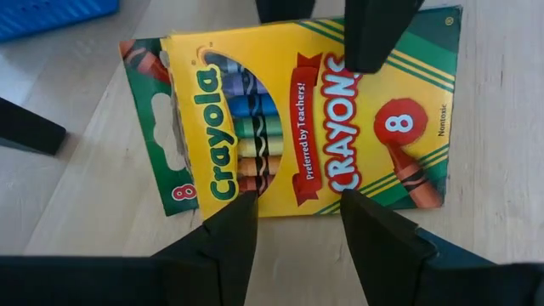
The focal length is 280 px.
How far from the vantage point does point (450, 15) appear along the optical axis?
74mm

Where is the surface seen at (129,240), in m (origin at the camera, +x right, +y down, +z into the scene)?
(-0.061, 0.035, 0.114)

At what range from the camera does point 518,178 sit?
103 mm

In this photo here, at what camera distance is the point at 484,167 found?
4.15 inches

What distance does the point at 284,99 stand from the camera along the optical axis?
0.283 feet

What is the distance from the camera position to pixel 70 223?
120 mm

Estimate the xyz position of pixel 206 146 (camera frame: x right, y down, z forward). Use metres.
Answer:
(-0.024, -0.003, 0.096)

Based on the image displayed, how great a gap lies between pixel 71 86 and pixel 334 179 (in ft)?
0.473

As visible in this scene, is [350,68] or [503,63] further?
[503,63]

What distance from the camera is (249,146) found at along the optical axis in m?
0.093

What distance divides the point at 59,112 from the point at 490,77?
0.669ft

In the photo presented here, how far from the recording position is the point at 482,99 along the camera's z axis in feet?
0.374

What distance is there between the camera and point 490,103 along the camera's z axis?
113mm

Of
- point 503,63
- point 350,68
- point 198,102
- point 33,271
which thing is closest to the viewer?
point 33,271

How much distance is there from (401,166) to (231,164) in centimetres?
5.8

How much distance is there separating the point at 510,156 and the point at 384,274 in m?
0.076

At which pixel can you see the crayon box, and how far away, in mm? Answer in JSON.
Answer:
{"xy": [307, 119], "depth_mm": 89}
